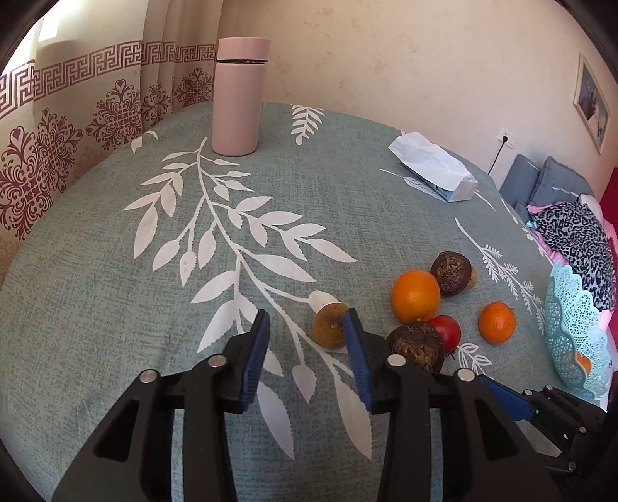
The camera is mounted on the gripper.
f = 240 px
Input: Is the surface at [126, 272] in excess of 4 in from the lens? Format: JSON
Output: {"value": true}
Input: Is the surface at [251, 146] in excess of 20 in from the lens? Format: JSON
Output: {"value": false}
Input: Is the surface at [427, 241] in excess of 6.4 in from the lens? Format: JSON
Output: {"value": true}
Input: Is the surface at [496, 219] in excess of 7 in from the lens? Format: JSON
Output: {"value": true}
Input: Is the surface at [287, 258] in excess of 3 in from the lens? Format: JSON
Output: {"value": true}
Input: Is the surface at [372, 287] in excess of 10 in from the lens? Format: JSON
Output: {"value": false}
